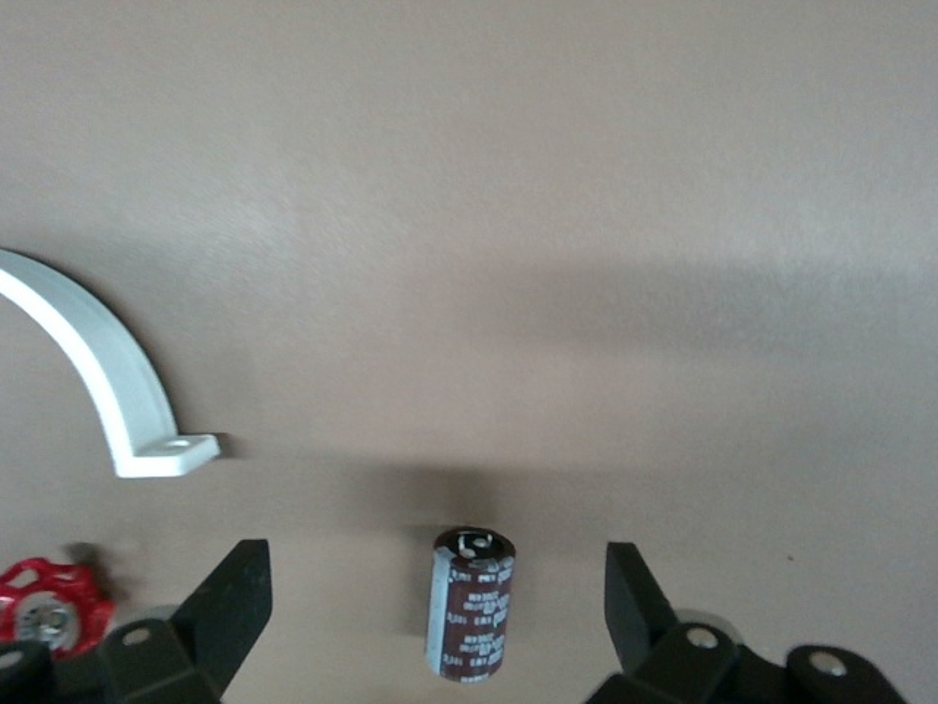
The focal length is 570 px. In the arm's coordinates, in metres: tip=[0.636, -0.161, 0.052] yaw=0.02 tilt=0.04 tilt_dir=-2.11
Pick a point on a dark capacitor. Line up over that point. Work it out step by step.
Dark capacitor: pixel (472, 605)
Spot straight below the gripper: (450, 499)
Offset right in the image: about 0.008 m
Offset up in the image: about -0.026 m
Image right, in the arm's axes = (cos(yaw), sin(yaw)) = (cos(0.02), sin(0.02)) = (1.000, 0.020)
Image up, in the arm's axes = (-sin(yaw), cos(yaw)) = (-0.020, 1.000)
Move = offset right * image right + offset up * image up = 0.008 * (1.000, 0.020) + (-0.026) * (-0.020, 1.000) = (0.009, -0.026) m
Goal = tip + move = (0.636, -0.161) + (0.009, -0.026) = (0.645, -0.187) m
Length of the move = sqrt(0.009^2 + (-0.026)^2) = 0.028 m
Lined up before the move (within 0.02 m)? 0.028 >= 0.02, so no
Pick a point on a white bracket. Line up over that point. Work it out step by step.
White bracket: pixel (103, 368)
Spot straight below the gripper: (450, 499)
Offset right in the image: about -0.117 m
Offset up in the image: about 0.057 m
Image right, in the arm's axes = (cos(yaw), sin(yaw)) = (cos(0.02), sin(0.02)) = (1.000, 0.020)
Image up, in the arm's axes = (-sin(yaw), cos(yaw)) = (-0.020, 1.000)
Move = offset right * image right + offset up * image up = -0.117 * (1.000, 0.020) + 0.057 * (-0.020, 1.000) = (-0.118, 0.055) m
Goal = tip + move = (0.636, -0.161) + (-0.118, 0.055) = (0.518, -0.106) m
Length of the move = sqrt((-0.118)^2 + 0.055^2) = 0.130 m
Lined up before the move (within 0.02 m)? 0.130 >= 0.02, so no
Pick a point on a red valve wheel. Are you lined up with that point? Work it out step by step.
Red valve wheel: pixel (52, 602)
Spot straight below the gripper: (450, 499)
Offset right in the image: about -0.148 m
Offset up in the image: about -0.030 m
Image right, in the arm's axes = (cos(yaw), sin(yaw)) = (cos(0.02), sin(0.02)) = (1.000, 0.020)
Image up, in the arm's axes = (-sin(yaw), cos(yaw)) = (-0.020, 1.000)
Move = offset right * image right + offset up * image up = -0.148 * (1.000, 0.020) + (-0.030) * (-0.020, 1.000) = (-0.147, -0.033) m
Goal = tip + move = (0.636, -0.161) + (-0.147, -0.033) = (0.489, -0.194) m
Length of the move = sqrt((-0.147)^2 + (-0.033)^2) = 0.151 m
Lined up (within 0.02 m)? 0.151 >= 0.02, so no
